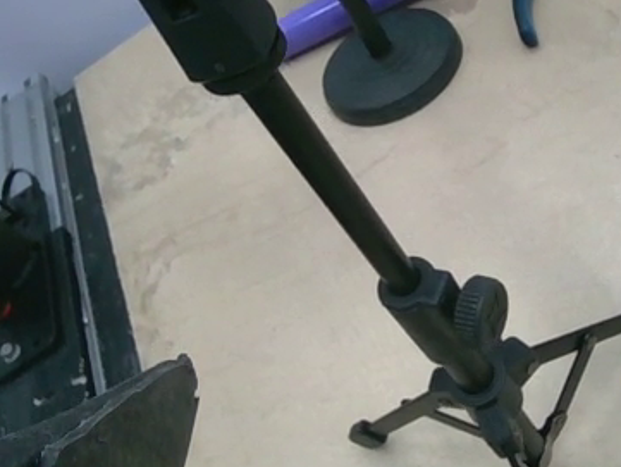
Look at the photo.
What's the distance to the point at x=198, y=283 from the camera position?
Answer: Approximately 53 centimeters.
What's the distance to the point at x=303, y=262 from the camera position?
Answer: Approximately 49 centimeters.
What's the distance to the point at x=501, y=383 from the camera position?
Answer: Approximately 27 centimeters.
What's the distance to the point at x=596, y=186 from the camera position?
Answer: Approximately 40 centimeters.
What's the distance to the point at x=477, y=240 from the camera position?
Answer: Approximately 43 centimeters.
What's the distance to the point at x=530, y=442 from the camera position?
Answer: Approximately 31 centimeters.
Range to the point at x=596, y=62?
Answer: Approximately 46 centimeters.
